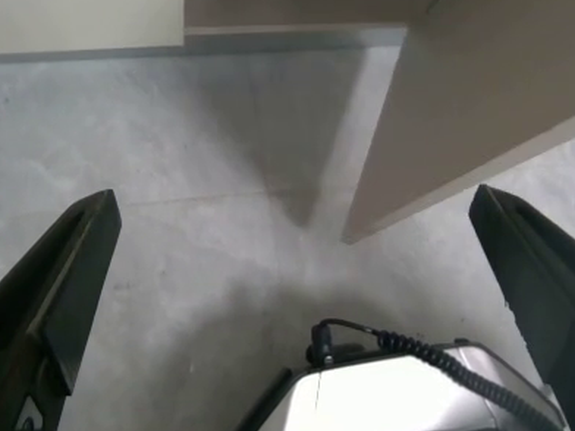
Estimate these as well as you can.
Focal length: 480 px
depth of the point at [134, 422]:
761 mm.
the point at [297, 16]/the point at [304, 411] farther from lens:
The point at [297, 16].
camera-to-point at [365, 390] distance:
571 mm.
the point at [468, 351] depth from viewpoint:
628 mm.
